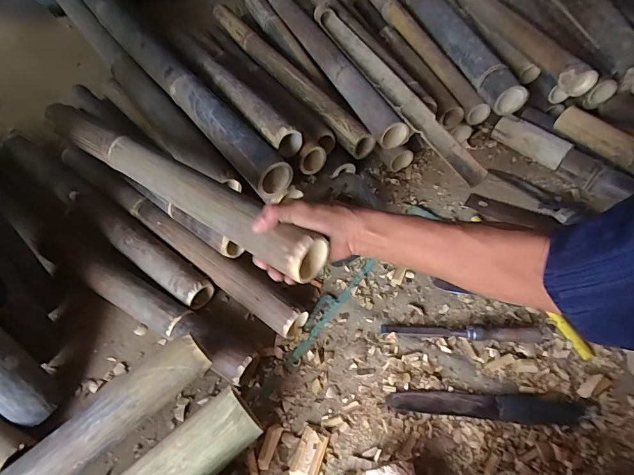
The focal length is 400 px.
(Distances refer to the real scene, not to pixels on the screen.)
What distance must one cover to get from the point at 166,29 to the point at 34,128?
420 millimetres

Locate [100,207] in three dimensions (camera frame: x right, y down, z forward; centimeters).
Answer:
(-42.1, -5.8, 78.0)

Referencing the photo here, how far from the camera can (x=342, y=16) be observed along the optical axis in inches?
38.80

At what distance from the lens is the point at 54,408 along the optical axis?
0.591 metres

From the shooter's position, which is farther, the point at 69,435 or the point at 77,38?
the point at 77,38

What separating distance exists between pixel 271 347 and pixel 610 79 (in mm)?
756

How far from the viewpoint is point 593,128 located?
2.443 ft

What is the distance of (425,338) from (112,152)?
1.885ft

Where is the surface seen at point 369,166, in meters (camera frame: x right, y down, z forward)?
(0.114, -0.155, 0.883)

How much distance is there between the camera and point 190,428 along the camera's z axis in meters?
0.500

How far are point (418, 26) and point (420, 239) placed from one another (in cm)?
74.5

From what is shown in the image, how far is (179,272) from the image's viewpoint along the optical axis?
687 millimetres

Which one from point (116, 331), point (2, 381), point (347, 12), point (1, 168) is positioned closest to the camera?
point (2, 381)

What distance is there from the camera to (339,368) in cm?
62.0

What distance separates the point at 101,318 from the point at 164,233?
0.180 meters

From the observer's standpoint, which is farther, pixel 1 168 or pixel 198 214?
pixel 1 168

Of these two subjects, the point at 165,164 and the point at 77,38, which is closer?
the point at 165,164

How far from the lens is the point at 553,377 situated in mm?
595

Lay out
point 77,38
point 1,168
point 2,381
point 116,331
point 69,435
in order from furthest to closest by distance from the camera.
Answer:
point 77,38 → point 1,168 → point 116,331 → point 2,381 → point 69,435

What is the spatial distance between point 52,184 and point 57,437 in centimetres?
53.0

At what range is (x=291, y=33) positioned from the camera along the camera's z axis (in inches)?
39.93

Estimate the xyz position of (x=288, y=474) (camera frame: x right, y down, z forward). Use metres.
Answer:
(-0.038, 0.320, 0.542)

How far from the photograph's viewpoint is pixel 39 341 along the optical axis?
62.2 cm
